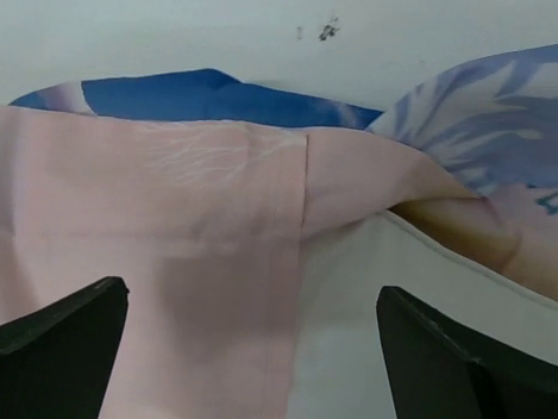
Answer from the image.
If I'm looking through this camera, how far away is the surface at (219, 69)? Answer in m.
0.264 m

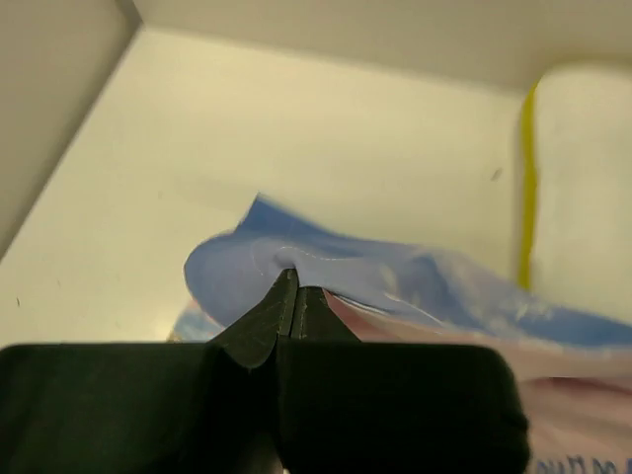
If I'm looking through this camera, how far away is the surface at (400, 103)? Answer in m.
0.578 m

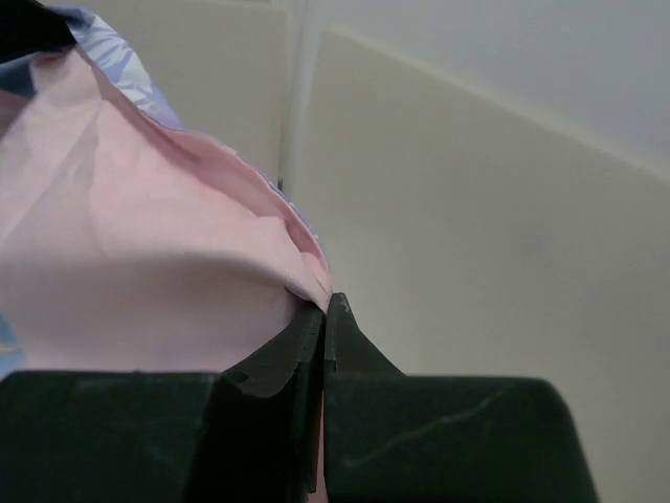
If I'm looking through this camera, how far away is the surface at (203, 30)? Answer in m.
0.694 m

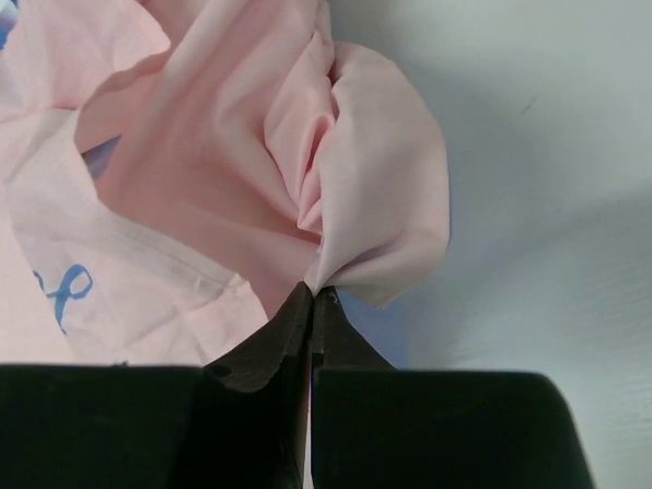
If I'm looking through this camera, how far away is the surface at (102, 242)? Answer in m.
0.191 m

